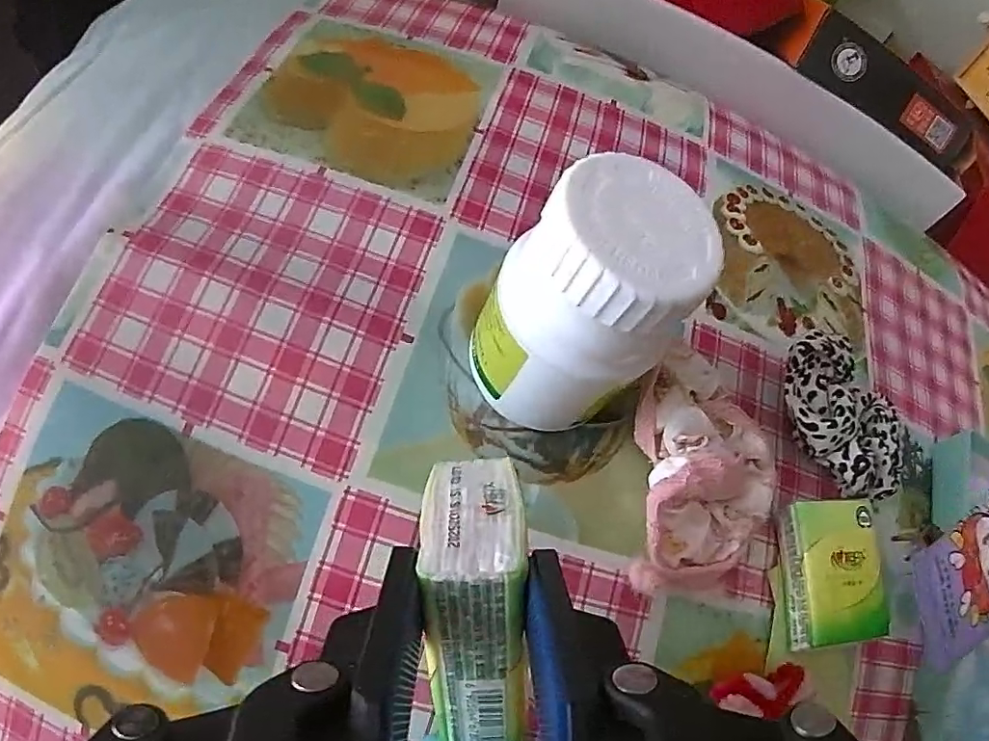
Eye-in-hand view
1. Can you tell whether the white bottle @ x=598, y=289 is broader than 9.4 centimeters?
nope
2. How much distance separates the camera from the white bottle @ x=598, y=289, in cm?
14.1 centimeters from the camera.
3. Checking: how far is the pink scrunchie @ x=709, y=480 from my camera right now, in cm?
Somewhere near 19.7 centimeters.
